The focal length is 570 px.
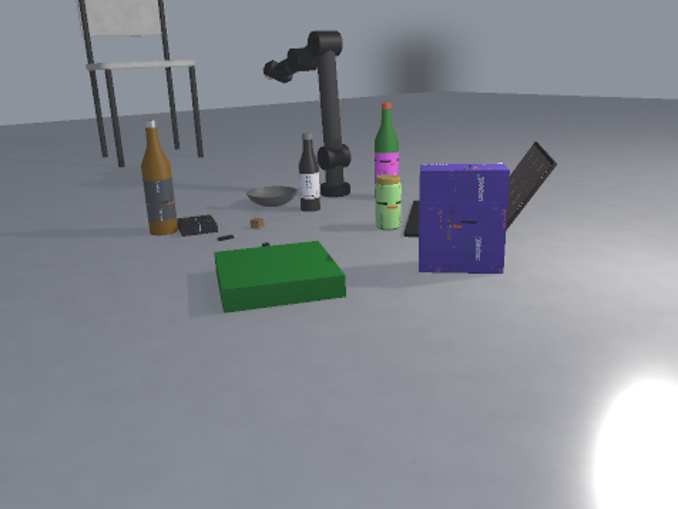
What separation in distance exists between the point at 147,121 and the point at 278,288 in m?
0.679

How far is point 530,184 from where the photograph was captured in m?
1.386

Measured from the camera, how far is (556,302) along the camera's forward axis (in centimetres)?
103.5

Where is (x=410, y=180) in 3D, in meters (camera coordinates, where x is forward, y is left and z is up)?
(2.087, -0.264, 0.275)

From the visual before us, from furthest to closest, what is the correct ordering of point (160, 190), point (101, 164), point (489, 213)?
point (101, 164)
point (160, 190)
point (489, 213)

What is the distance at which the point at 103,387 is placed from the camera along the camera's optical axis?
0.804 metres

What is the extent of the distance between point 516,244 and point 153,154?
93.8 centimetres

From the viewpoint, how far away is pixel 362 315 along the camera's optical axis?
1005 millimetres

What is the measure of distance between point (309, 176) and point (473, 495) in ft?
3.916

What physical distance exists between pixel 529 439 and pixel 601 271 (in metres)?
0.617

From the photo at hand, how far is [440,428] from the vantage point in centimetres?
69.9

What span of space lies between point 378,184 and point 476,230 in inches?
15.12

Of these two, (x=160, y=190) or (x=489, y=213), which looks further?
(x=160, y=190)

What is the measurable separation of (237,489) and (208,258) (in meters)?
0.776

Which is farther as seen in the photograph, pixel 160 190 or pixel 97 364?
pixel 160 190

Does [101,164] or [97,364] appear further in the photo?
[101,164]

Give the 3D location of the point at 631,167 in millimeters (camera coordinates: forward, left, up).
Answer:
(2182, -1115, 334)

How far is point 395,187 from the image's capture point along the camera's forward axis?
145.4 centimetres

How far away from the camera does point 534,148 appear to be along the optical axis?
157.0 centimetres

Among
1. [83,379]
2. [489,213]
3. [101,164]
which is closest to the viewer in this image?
[83,379]

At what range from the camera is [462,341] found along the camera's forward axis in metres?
0.907

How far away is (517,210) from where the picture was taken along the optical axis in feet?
4.454

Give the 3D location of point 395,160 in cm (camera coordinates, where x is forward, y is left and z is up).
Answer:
(177.1, -17.5, 29.6)
